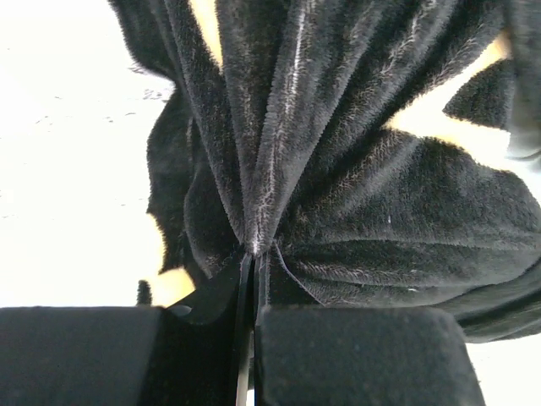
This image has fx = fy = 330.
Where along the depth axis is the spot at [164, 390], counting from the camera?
3.5 centimetres, roughly.
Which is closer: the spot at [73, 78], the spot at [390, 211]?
The spot at [390, 211] is the nearer one.
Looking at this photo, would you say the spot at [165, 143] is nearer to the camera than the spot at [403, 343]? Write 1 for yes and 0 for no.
0
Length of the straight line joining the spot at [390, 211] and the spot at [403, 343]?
13.2 centimetres or so.
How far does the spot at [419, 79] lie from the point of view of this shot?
Roughly 14.4 centimetres.
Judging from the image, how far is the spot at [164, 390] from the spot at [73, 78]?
Somewhere around 24.9 centimetres.
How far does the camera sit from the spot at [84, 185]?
It's about 22.9 centimetres away.
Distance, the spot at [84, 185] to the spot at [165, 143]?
6.2 centimetres or so.
